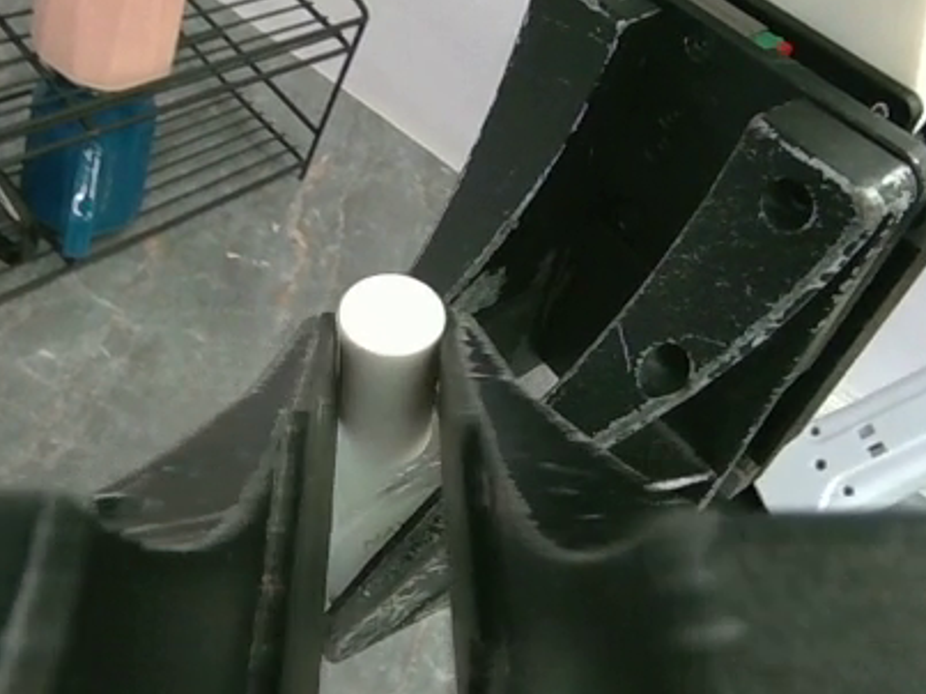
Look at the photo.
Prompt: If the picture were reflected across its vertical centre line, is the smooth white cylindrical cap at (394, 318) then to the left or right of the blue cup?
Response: left

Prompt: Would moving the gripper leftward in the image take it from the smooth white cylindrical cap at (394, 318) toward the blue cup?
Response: yes

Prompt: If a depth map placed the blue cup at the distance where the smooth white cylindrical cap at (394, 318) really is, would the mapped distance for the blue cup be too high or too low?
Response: too low

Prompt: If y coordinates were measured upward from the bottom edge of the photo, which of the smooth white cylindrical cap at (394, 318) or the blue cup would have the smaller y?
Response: the smooth white cylindrical cap

